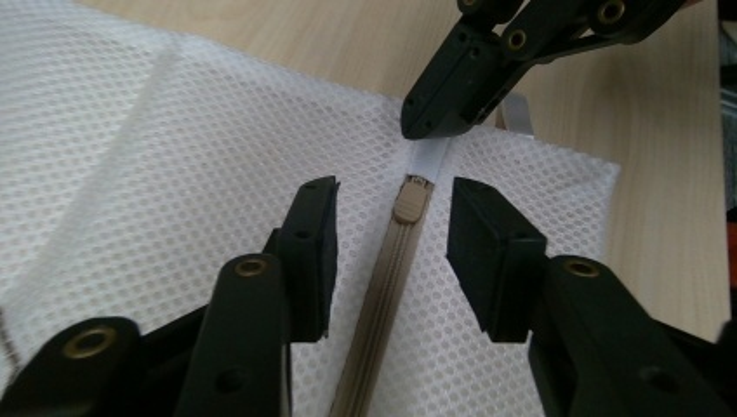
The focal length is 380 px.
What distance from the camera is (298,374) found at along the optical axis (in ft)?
0.42

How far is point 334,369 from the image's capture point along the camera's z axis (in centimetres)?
13.0

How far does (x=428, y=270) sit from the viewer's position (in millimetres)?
147

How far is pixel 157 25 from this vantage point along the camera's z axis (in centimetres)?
17.4

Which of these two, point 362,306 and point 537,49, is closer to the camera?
point 537,49

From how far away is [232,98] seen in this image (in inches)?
6.46

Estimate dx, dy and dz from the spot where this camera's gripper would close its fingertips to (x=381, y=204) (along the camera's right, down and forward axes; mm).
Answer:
(-5, -4, 44)

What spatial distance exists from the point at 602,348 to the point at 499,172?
0.404 feet

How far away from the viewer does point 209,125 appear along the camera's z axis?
0.519 feet

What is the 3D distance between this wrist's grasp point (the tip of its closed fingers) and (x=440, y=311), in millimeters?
51

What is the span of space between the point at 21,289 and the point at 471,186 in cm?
15.2

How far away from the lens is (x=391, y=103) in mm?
173

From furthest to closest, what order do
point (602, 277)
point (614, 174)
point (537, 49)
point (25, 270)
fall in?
point (614, 174) → point (25, 270) → point (537, 49) → point (602, 277)

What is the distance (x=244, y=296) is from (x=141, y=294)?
0.09 meters

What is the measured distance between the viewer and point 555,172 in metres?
0.17

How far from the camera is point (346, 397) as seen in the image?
0.13 m

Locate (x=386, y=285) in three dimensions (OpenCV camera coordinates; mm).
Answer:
(7, 29, 143)

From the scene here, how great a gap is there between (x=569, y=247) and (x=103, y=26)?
22.7 cm

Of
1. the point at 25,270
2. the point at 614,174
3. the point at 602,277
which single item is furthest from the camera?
the point at 614,174

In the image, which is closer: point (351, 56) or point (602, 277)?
point (602, 277)

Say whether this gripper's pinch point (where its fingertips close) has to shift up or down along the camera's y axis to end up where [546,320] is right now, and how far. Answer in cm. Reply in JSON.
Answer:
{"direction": "down", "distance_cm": 1.9}

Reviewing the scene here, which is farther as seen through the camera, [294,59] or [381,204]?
[294,59]

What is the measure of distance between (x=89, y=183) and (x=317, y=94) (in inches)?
3.85

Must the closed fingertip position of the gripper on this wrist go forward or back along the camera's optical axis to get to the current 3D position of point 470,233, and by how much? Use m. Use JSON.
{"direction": "back", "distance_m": 0.024}

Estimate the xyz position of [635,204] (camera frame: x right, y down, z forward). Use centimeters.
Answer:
(12.1, -0.2, 17.0)

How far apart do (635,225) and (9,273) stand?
0.25 metres

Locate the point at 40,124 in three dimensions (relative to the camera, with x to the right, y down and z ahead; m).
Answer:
(-0.131, -0.034, 0.149)
